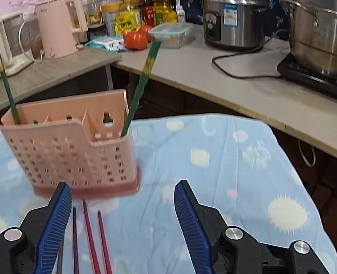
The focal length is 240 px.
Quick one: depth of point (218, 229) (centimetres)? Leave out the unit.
8.5
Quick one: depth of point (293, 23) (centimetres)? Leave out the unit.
54.2
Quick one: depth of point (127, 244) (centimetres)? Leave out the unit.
29.2
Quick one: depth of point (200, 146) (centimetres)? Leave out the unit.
43.0
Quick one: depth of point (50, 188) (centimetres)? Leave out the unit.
34.9
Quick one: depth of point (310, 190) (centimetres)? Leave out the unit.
61.5
